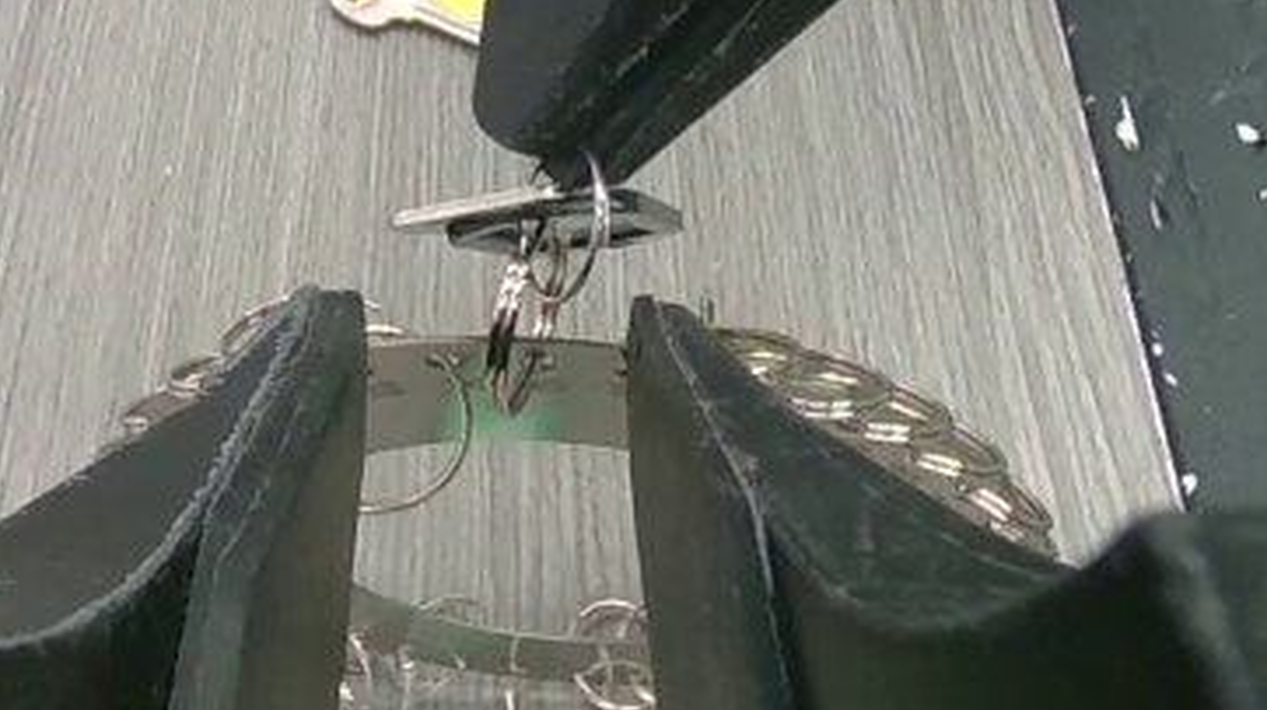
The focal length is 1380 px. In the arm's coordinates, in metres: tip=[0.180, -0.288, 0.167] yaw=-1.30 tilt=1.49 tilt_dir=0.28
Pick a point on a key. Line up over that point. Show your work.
Key: pixel (537, 215)
Going straight down, the gripper lands at: (501, 355)
Gap right in the picture ≈ 0.006 m
Gap up in the picture ≈ 0.004 m
Picture right, in the arm's axes = (cos(yaw), sin(yaw)) = (cos(-1.30), sin(-1.30)) = (0.267, -0.964)
Picture up, in the arm's axes = (-sin(yaw), cos(yaw)) = (0.964, 0.267)
Move = gap right * picture right + gap up * picture up = 0.006 * (0.267, -0.964) + 0.004 * (0.964, 0.267) = (0.005, -0.005) m
Goal = tip + move = (0.180, -0.288) + (0.005, -0.005) = (0.185, -0.293) m
Distance to move = sqrt(0.005^2 + (-0.005)^2) = 0.007 m
Lined up before moving (within 0.02 m)? 0.007 < 0.02, so yes
